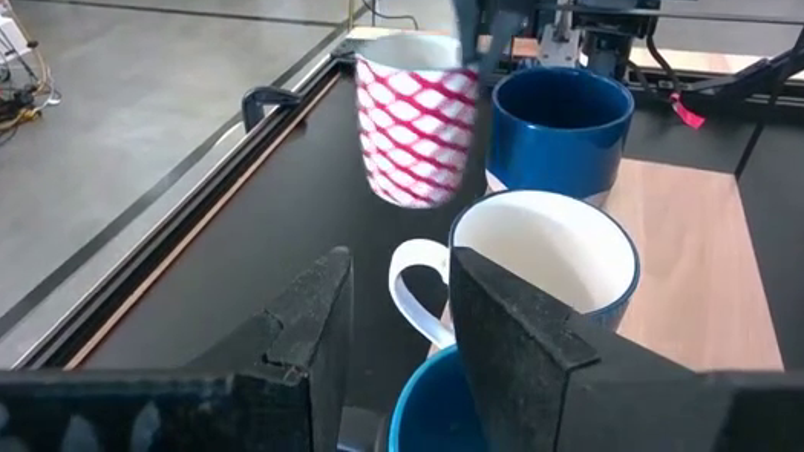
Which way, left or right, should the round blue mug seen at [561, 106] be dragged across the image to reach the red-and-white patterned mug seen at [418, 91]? left
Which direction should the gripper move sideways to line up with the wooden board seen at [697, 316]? right
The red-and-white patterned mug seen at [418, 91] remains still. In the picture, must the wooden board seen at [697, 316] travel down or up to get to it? up
